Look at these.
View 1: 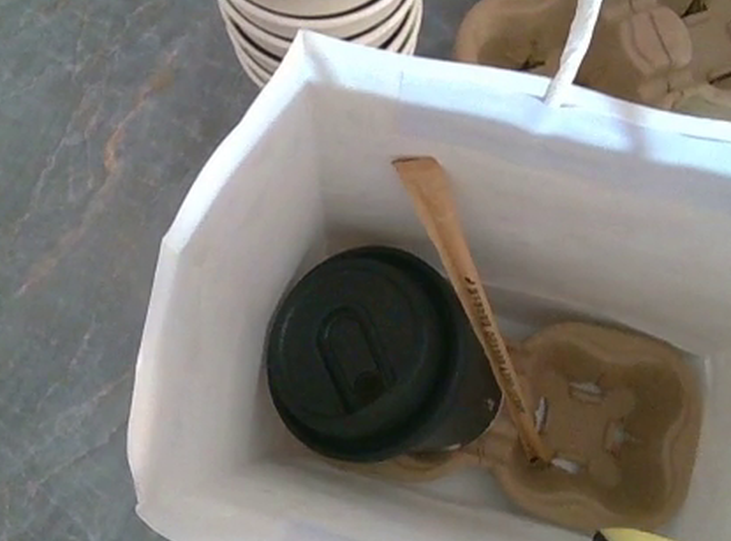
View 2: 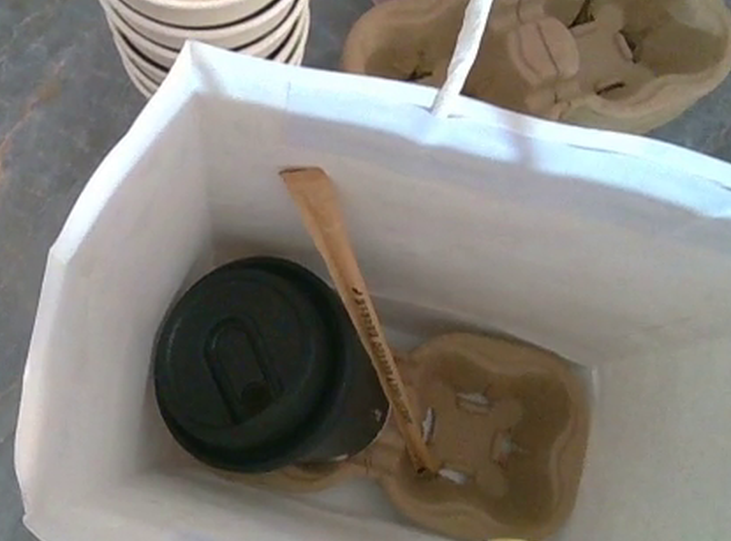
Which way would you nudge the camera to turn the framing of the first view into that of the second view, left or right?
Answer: right
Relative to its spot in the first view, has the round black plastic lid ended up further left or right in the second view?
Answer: left
